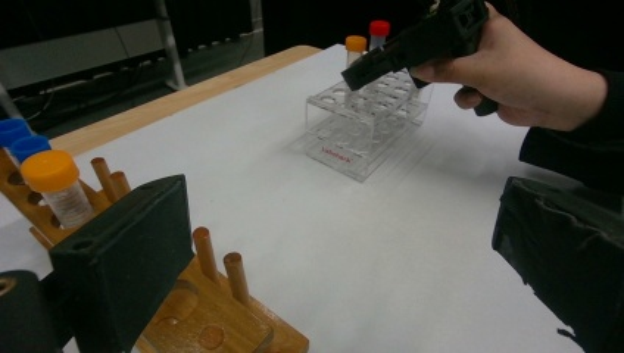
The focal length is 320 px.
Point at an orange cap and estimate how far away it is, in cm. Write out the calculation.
Position in the image: (49, 168)
Edges: (39, 151), (58, 189)
Size in the image = √((58 − 39)² + (189 − 151)²) = 42 px
Physical size ≈ 2.2 cm
Depth = focal length × physical size / size in the image = 320 × 2.2 / 42 = 16.8 cm
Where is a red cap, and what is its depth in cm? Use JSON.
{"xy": [380, 25], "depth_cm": 35.0}
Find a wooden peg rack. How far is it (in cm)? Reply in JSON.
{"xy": [211, 319], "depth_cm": 13.7}
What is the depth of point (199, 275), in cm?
15.4
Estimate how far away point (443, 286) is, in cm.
24.7
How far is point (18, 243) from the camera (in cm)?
26.8
